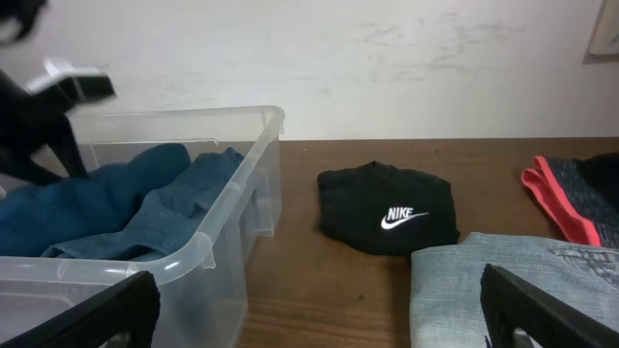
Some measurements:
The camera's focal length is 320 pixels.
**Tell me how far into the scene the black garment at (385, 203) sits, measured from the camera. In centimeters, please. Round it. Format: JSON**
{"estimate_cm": 37}

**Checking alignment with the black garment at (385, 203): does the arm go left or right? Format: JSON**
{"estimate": "right"}

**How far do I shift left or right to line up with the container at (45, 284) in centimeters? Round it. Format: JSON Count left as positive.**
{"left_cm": 14}

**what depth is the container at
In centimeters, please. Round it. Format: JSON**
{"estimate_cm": 17}

